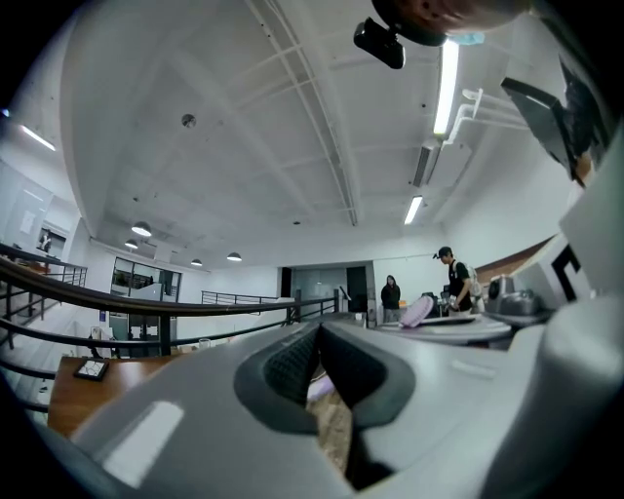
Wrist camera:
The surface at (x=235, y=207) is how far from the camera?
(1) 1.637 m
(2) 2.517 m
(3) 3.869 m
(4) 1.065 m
3

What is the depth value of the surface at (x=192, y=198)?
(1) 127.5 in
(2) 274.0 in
1

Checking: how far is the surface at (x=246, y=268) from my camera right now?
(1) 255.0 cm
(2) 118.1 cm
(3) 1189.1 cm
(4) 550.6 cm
4

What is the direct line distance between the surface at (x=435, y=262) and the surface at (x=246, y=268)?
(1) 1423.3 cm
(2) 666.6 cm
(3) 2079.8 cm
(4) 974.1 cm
2

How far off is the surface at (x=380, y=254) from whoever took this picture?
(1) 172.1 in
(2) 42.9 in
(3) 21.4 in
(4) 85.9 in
1

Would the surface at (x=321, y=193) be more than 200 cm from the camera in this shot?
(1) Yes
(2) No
1

